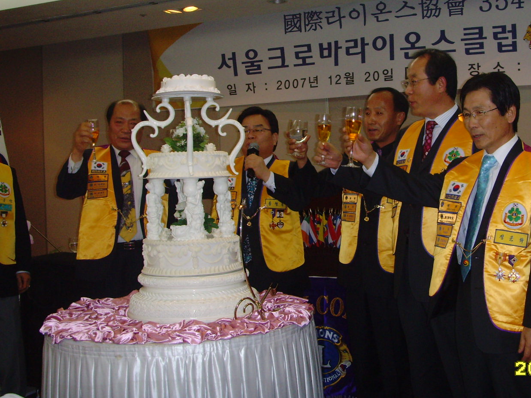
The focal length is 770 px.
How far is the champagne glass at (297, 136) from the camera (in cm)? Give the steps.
Edges: (296, 119), (296, 157)
Actual size ≈ 16.9 cm
Size in pixels = 157 − 119 = 38 px
Depth = focal length × actual size ÷ size in pixels = 770 × 16.9 ÷ 38 = 342.4 cm
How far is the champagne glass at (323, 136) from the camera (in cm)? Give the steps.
Edges: (323, 113), (323, 164)
Actual size ≈ 19.3 cm
Size in pixels = 164 − 113 = 51 px
Depth = focal length × actual size ÷ size in pixels = 770 × 19.3 ÷ 51 = 291.4 cm
